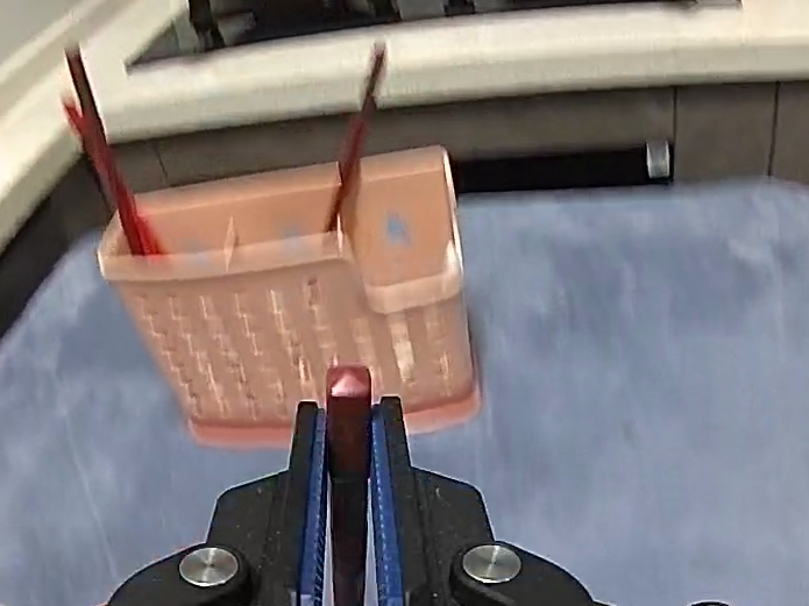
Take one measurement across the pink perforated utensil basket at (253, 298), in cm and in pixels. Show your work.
Actual size: about 18.0 cm
Edge pixels: (137, 328), (462, 282)
Size in the image = sqrt((462 - 137)^2 + (328 - 282)^2) = 328 px
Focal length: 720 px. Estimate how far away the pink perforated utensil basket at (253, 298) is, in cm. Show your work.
Depth = focal length * actual size / size in the image = 720 * 18.0 / 328 = 39.5 cm
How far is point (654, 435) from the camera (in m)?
0.379
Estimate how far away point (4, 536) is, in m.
0.411
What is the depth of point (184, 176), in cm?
85.9
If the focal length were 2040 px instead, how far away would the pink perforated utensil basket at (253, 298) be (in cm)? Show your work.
Depth = focal length * actual size / size in the image = 2040 * 18.0 / 328 = 112.0 cm
